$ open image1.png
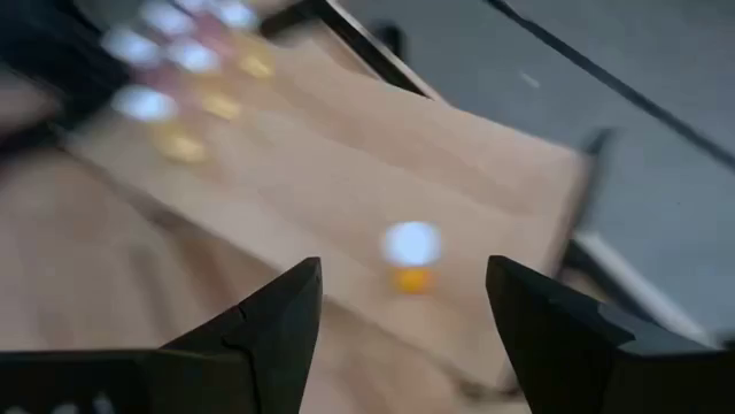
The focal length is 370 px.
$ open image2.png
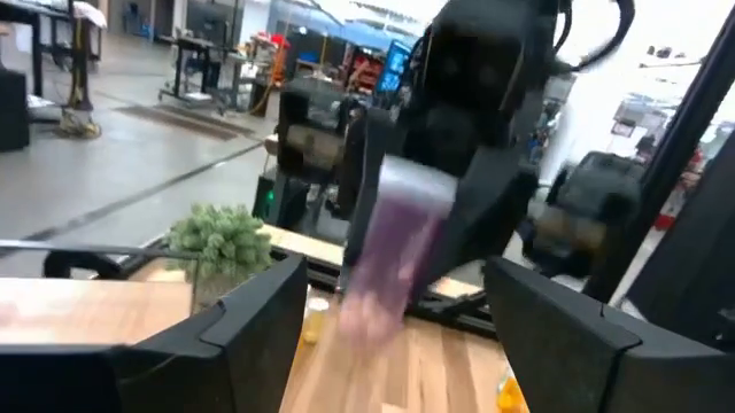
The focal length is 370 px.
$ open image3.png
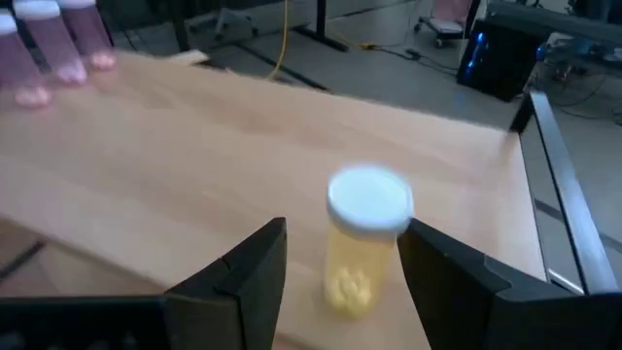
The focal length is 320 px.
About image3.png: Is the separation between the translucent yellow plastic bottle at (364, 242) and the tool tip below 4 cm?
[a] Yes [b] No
a
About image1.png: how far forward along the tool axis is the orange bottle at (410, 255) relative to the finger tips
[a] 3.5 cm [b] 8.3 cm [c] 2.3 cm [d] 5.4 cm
b
